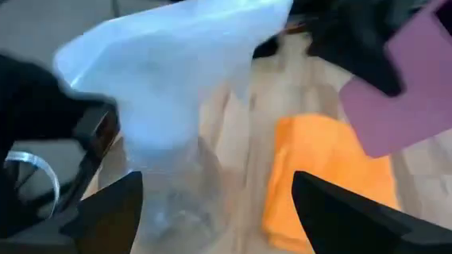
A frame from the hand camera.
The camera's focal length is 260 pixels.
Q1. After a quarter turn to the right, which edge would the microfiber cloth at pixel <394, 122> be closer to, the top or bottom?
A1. Bottom

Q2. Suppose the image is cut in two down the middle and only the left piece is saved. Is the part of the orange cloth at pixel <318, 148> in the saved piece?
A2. No

